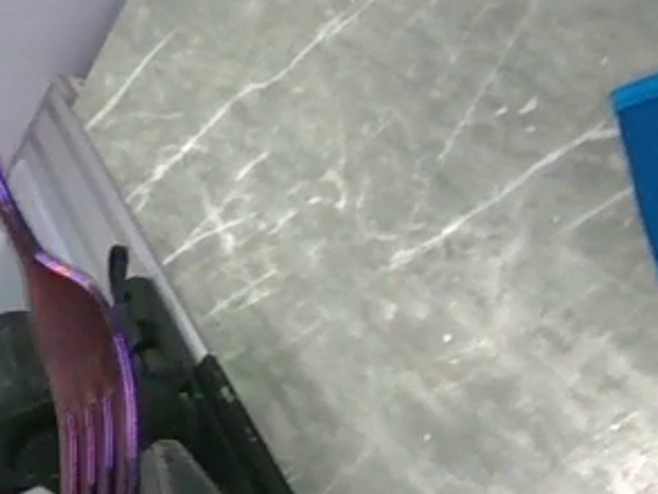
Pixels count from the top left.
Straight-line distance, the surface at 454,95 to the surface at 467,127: two centimetres.
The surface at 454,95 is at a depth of forty-seven centimetres.
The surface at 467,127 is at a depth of forty-six centimetres.
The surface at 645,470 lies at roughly thirty-eight centimetres from the camera.
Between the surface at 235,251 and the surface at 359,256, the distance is nine centimetres.
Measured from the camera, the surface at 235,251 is fifty-six centimetres away.
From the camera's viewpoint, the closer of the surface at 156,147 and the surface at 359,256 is the surface at 359,256.
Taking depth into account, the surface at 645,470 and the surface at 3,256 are fifty-two centimetres apart.
